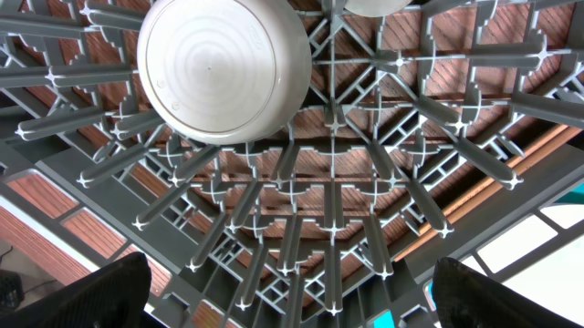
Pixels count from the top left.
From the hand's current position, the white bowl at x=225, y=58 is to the left.
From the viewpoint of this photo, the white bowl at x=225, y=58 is 174 millimetres away.
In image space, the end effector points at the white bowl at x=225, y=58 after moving up.
